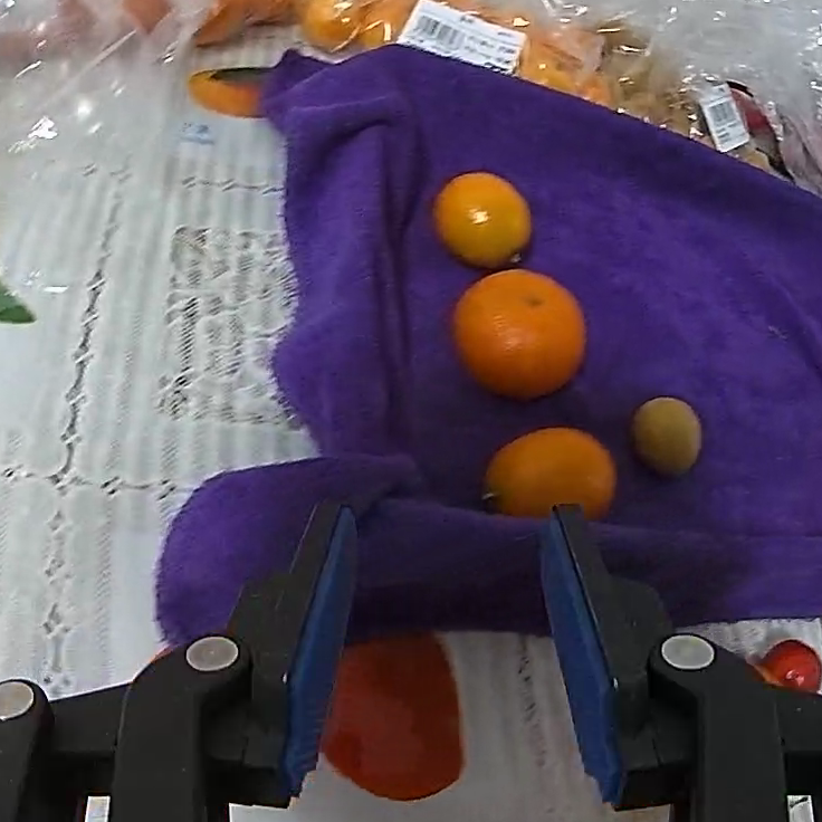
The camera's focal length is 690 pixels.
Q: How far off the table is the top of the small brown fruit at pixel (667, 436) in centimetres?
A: Its top is 2.5 centimetres up.
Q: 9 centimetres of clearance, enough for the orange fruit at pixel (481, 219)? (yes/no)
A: yes
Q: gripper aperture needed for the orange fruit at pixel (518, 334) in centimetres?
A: The orange fruit at pixel (518, 334): about 4.0 centimetres.
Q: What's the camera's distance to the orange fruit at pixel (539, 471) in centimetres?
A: 17.8 centimetres or so.
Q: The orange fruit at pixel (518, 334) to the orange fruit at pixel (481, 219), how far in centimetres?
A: Roughly 5.2 centimetres in a straight line.
